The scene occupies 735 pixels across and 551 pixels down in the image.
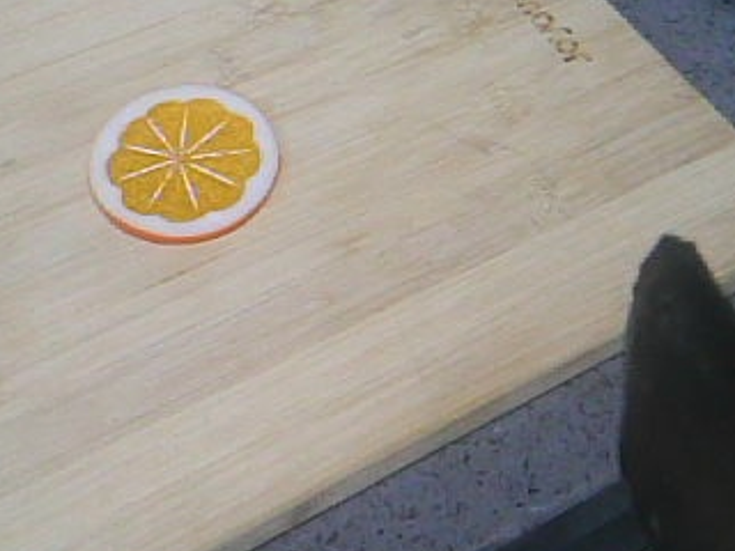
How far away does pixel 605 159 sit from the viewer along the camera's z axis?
34.6cm

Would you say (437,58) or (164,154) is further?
(437,58)

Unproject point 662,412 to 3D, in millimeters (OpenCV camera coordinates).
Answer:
(27, 12, 107)

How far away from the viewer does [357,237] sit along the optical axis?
0.329m

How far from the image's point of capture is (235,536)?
0.927 ft

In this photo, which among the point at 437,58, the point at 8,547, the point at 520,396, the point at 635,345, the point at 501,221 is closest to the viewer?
the point at 635,345

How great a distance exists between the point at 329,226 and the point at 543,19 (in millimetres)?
111

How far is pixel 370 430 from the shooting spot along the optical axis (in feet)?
0.978

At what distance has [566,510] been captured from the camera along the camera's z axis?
304 millimetres

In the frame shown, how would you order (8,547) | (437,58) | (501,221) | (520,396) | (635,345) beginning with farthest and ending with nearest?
(437,58) → (501,221) → (520,396) → (8,547) → (635,345)

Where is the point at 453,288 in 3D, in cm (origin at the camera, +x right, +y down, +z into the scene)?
(2.4, 0.3, 32.1)

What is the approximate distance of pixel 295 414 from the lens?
0.982 feet

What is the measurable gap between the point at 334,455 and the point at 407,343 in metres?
0.038

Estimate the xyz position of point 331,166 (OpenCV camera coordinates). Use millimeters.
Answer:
(-11, -33, 342)

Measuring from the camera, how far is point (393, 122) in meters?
0.353

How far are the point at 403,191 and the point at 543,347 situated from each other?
6.3 cm

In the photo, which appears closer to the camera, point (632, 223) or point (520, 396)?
point (520, 396)

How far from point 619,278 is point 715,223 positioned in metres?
0.036

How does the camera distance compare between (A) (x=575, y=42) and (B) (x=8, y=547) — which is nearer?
(B) (x=8, y=547)

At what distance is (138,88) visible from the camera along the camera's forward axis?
0.356 meters

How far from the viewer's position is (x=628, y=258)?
0.328 m

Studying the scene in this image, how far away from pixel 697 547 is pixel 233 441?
20.4cm

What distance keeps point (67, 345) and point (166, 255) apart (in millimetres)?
37
